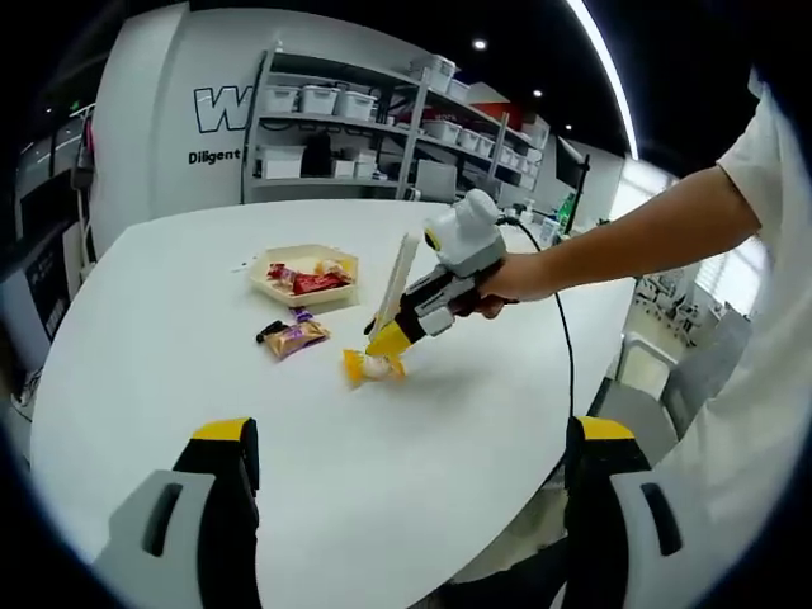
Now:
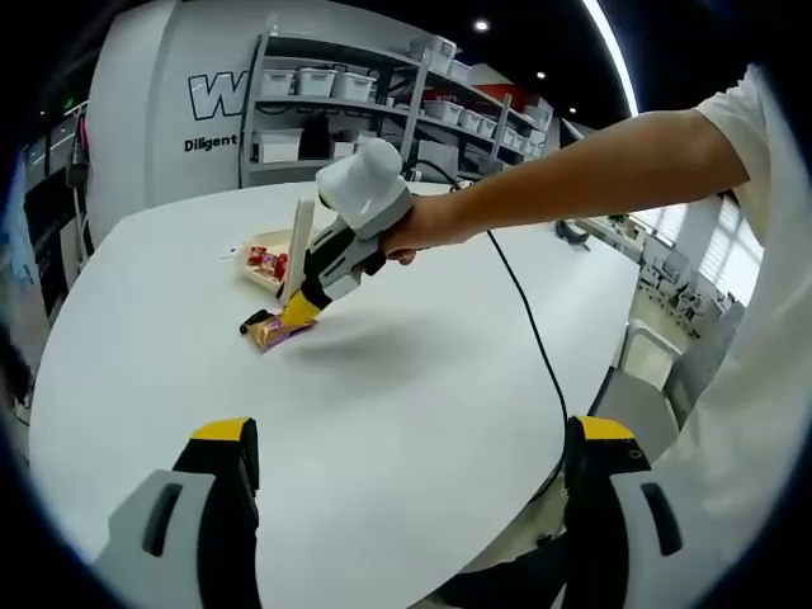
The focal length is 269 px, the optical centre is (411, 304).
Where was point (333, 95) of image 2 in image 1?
[335, 114]
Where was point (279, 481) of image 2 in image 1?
[298, 480]
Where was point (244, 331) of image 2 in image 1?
[260, 341]
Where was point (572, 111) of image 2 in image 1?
[568, 128]
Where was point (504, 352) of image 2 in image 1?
[505, 362]
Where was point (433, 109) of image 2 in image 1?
[432, 129]
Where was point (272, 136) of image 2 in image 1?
[275, 152]
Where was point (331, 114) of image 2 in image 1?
[333, 132]
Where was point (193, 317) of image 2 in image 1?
[207, 326]
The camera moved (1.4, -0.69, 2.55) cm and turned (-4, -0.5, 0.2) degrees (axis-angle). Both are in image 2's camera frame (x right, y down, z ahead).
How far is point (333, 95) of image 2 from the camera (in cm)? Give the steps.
In image 1: (335, 114)
Lens distortion: too large to triangulate
Depth ≈ 166.3 cm
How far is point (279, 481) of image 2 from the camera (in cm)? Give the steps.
In image 1: (298, 480)
Lens distortion: too large to triangulate
Depth ≈ 16.9 cm
